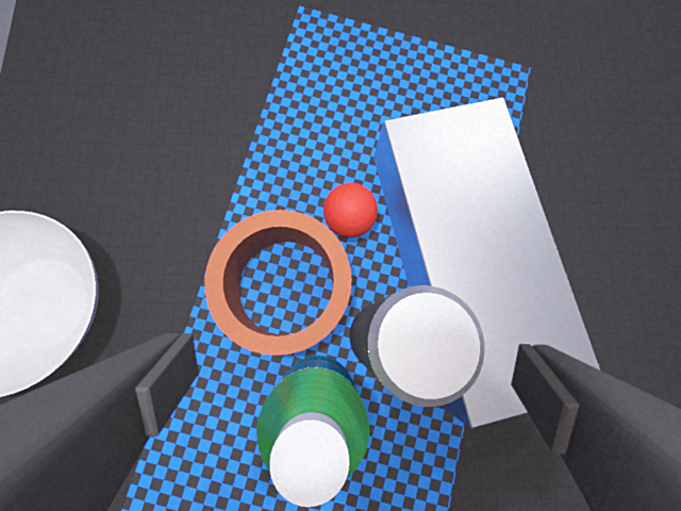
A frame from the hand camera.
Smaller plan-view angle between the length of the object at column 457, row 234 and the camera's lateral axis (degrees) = 77
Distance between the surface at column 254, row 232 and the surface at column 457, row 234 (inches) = 6
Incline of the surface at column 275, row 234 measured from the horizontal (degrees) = 90
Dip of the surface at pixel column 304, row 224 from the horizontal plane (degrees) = 1
